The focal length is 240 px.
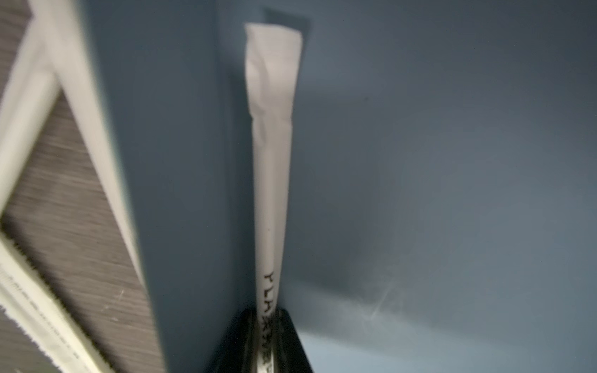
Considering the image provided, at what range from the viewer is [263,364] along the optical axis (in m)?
0.070

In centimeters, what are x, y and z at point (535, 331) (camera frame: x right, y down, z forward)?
(8.3, 4.7, 9.4)

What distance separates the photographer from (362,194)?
0.244ft

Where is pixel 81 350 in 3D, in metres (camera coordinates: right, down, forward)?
(-0.102, 0.072, 0.101)

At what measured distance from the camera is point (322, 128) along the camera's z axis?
2.58 inches

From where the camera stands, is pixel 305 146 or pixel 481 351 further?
pixel 481 351

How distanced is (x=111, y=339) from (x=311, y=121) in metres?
0.133

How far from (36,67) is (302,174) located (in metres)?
0.085

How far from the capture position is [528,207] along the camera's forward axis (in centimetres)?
7.5

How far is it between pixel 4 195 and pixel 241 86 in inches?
3.85

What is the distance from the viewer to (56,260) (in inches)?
3.52

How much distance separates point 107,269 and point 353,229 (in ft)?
0.327

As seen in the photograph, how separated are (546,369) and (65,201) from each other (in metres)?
0.191

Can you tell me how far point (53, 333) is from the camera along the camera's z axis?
0.322 feet

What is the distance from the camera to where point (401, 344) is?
0.330ft

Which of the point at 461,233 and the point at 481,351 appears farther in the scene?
the point at 481,351

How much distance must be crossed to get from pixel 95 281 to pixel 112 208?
37 millimetres

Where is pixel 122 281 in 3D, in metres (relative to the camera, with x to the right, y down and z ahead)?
(-0.075, 0.038, 0.093)

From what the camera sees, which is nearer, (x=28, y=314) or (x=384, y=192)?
(x=384, y=192)

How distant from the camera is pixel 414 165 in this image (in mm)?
70

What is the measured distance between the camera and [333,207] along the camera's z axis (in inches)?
3.04
